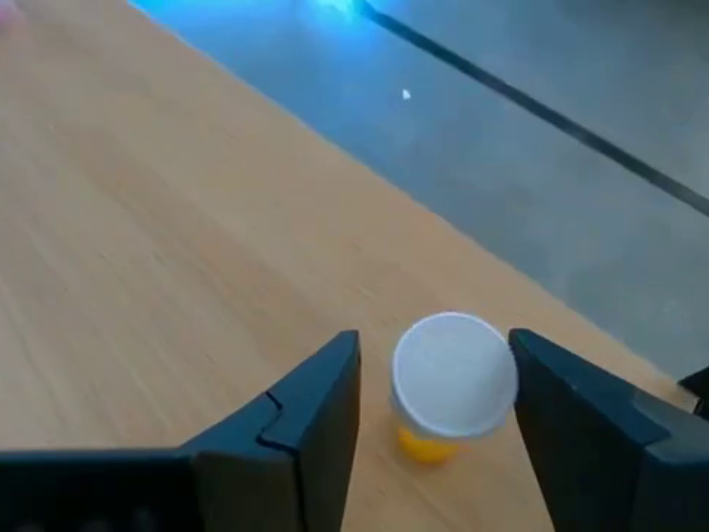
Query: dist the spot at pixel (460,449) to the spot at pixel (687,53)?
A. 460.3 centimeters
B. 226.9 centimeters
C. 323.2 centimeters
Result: B.
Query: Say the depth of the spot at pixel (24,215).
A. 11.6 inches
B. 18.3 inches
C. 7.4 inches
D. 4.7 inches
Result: C.
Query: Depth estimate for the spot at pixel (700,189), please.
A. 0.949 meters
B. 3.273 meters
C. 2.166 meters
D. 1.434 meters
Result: D.
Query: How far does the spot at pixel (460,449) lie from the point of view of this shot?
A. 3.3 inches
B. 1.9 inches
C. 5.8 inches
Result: C.
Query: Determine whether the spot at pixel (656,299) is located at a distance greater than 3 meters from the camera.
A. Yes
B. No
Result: B.
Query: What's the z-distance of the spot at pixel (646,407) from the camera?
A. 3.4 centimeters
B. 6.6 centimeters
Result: B.
